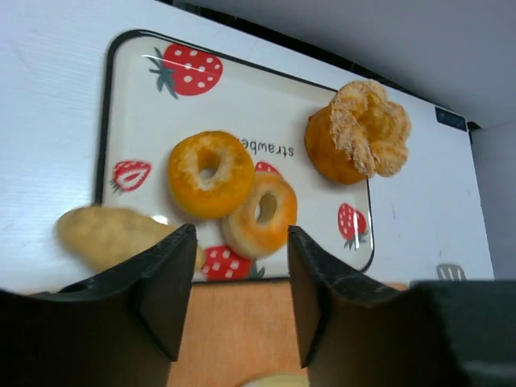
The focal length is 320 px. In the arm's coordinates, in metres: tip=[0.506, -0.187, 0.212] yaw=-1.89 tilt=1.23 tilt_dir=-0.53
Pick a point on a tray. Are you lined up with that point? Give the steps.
Tray: pixel (215, 92)
Going straight down, the gripper lands at: (147, 261)
Gap right in the image ≈ 0.056 m
Gap up in the image ≈ 0.200 m
Image right, in the arm's axes = (cos(yaw), sin(yaw)) = (cos(-1.89), sin(-1.89)) = (-0.314, -0.949)
Image up, in the arm's axes = (-sin(yaw), cos(yaw)) = (0.949, -0.314)
Move = gap right × image right + gap up × image up = 0.056 × (-0.314, -0.949) + 0.200 × (0.949, -0.314) = (0.172, -0.116) m
New position = tip + move = (0.506, -0.187) + (0.172, -0.116) = (0.678, -0.303) m
Length of the move = √(0.172² + (-0.116)²) = 0.207 m
Lined up (within 0.02 m)? 0.207 ≥ 0.02, so no
